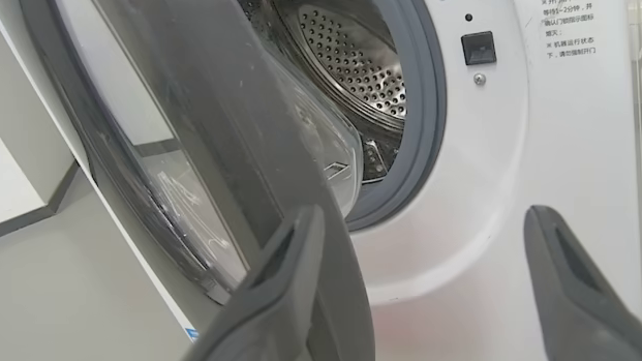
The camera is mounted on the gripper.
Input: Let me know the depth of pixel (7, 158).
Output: 1577 mm.
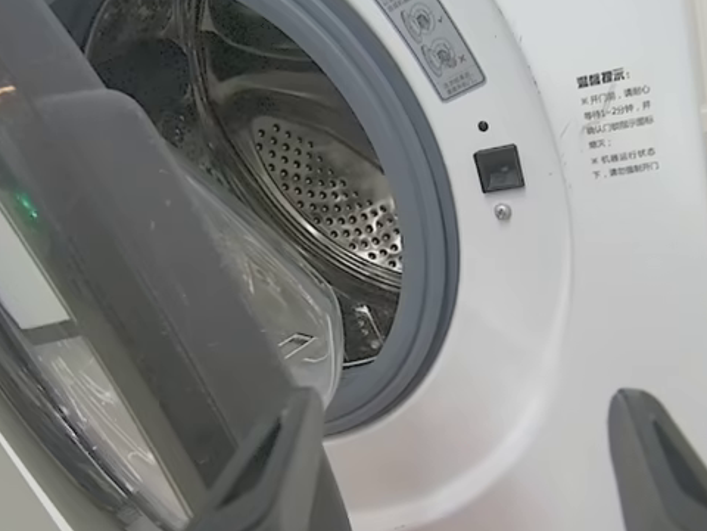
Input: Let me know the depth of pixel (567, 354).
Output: 345 mm.
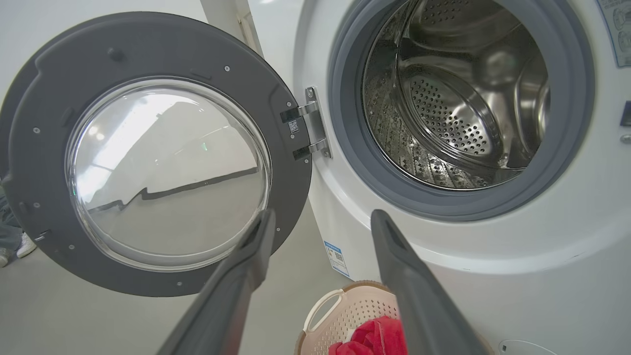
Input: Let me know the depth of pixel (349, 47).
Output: 335 mm.
